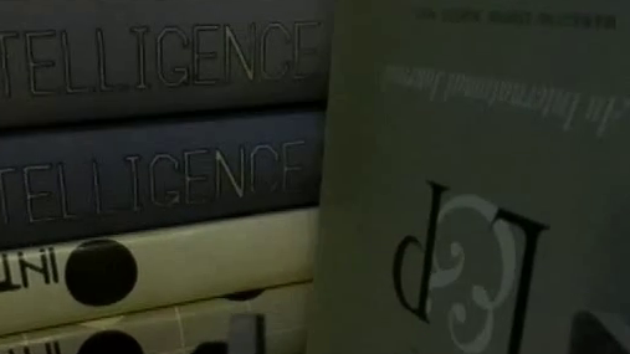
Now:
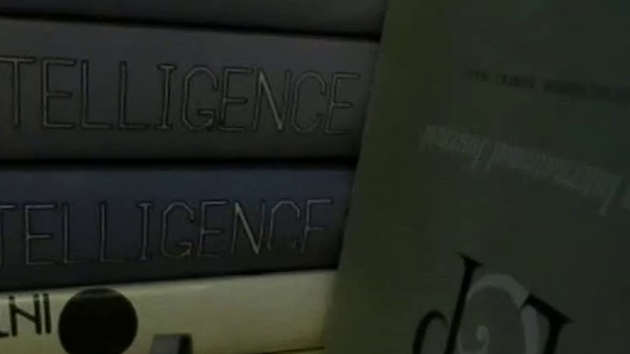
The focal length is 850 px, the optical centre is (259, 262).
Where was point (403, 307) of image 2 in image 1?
[373, 231]
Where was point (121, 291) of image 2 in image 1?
[119, 240]
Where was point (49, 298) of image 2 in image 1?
[54, 252]
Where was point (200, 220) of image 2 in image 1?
[185, 169]
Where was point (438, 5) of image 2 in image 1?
out of view
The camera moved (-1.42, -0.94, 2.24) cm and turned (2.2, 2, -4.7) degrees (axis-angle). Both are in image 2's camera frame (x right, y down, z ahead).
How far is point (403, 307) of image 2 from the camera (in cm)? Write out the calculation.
In image 1: (373, 231)
Lens distortion: small
With the camera's turn undone = (373, 231) rotated by (-2.2, -2, 4.7) degrees = (344, 272)
Parallax in x = 344 - 403 = -59 px
Pixels from centre = 344 - 259 = 85 px
Depth = (focal length * move right - pixels from centre * move ahead) / parallax = (850 * (-1.42) - 85 * 2.24) / (-59) = (-1207 - 190.4) / (-59) = -1397.4 / (-59) = 23.7 cm
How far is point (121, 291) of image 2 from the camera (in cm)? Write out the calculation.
In image 1: (119, 240)
Lens distortion: small
With the camera's turn undone = (119, 240) rotated by (-2.2, -2, 4.7) degrees = (89, 260)
Parallax in x = 89 - 121 = -32 px
Pixels from centre = 89 - 259 = -170 px
Depth = (focal length * move right - pixels from centre * move ahead) / parallax = (850 * (-1.42) - (-170) * 2.24) / (-32) = (-1207 - (-380.8)) / (-32) = -826.2 / (-32) = 25.8 cm
